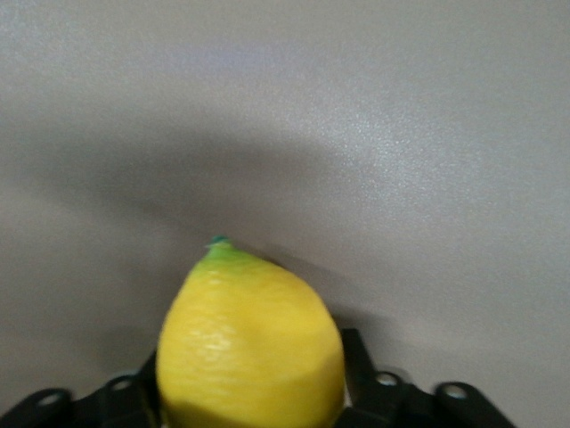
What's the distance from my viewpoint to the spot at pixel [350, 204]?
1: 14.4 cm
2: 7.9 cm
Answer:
1
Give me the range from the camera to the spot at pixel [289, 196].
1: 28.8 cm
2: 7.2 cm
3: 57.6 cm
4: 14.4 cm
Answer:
4
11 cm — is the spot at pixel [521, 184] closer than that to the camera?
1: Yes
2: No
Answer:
2
